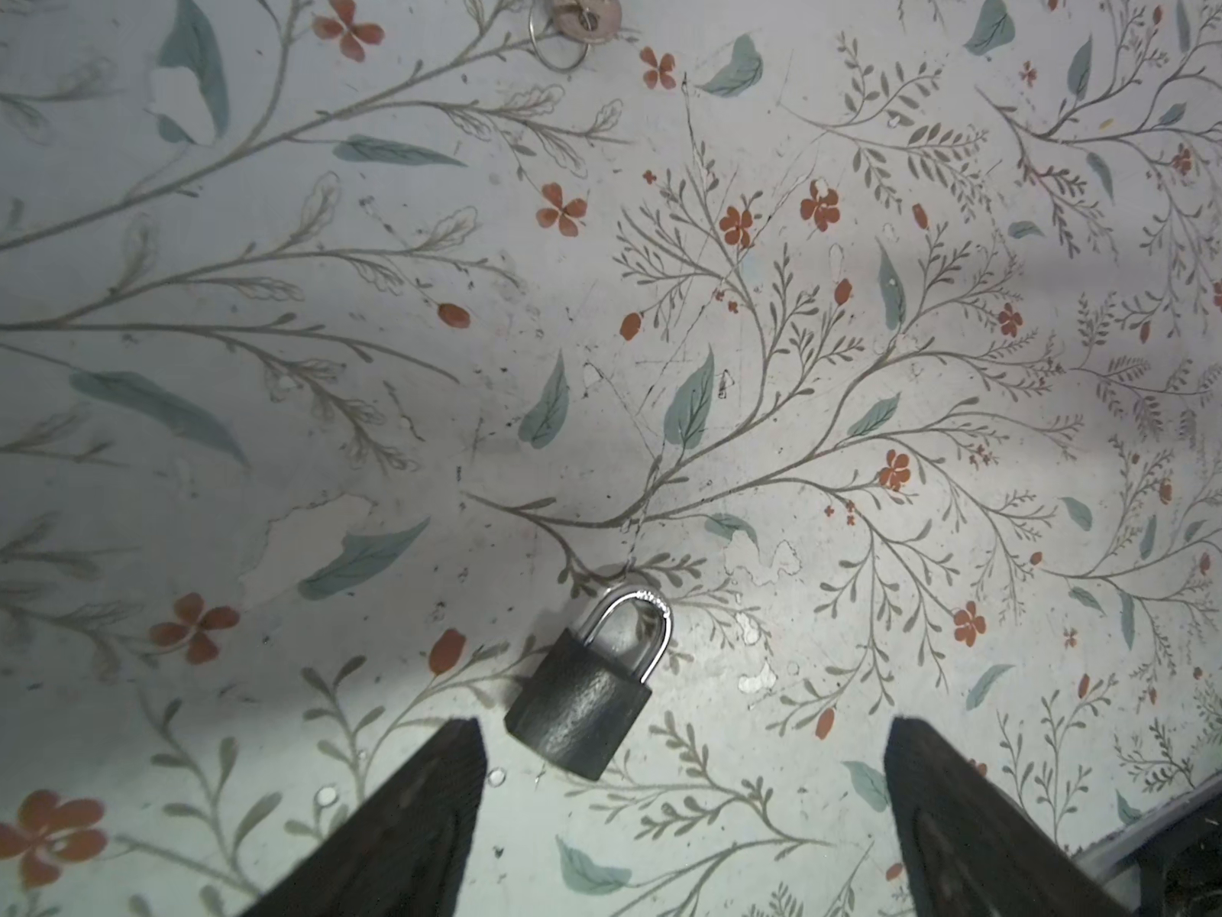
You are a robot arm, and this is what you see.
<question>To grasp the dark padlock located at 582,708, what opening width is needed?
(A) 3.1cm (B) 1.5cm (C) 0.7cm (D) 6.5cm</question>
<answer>A</answer>
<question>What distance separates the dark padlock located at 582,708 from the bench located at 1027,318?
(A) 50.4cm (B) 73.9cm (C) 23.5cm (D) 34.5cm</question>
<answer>C</answer>
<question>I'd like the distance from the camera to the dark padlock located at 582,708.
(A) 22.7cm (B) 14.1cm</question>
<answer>B</answer>
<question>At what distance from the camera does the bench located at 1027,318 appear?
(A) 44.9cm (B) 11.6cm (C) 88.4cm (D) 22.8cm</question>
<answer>D</answer>
